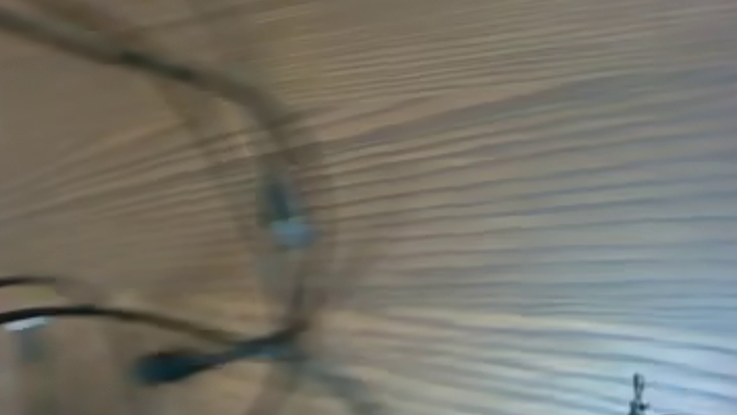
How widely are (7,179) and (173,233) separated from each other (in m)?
0.198

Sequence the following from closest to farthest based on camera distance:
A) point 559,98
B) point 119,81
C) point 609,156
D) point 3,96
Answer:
point 609,156 → point 559,98 → point 119,81 → point 3,96

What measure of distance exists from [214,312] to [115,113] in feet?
0.656

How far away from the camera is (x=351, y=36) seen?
0.420 meters

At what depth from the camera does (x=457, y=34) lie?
38.6 cm

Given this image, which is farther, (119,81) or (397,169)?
(119,81)

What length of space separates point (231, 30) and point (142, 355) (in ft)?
0.761

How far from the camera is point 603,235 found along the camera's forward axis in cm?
30.9

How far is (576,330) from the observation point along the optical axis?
298 mm

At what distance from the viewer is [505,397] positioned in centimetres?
29.9

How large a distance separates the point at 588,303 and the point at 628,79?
0.112 m

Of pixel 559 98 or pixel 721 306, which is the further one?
pixel 559 98

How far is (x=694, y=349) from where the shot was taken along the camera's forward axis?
0.908 ft

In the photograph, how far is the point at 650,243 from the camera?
299 millimetres

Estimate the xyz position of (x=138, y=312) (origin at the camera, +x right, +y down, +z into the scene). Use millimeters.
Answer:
(-142, 65, 406)

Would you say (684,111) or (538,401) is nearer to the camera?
(538,401)

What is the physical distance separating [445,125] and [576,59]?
2.87 inches

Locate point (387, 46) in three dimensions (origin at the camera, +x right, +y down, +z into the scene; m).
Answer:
(0.010, -0.096, 0.404)

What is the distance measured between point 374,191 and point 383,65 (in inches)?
3.24

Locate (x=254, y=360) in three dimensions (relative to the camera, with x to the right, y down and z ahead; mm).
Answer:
(-62, 82, 359)

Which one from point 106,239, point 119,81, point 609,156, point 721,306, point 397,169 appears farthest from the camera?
point 119,81

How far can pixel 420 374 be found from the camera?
0.318 m

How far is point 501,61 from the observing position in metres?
0.367
